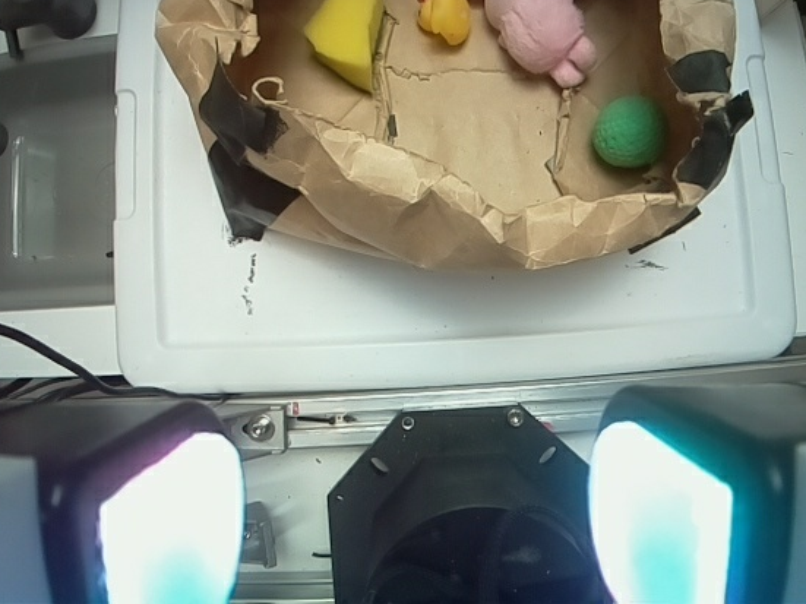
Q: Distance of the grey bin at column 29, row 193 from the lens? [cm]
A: roughly 31.0 cm
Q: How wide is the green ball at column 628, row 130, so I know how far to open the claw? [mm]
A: roughly 40 mm
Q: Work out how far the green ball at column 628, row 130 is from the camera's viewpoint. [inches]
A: roughly 10.4 in
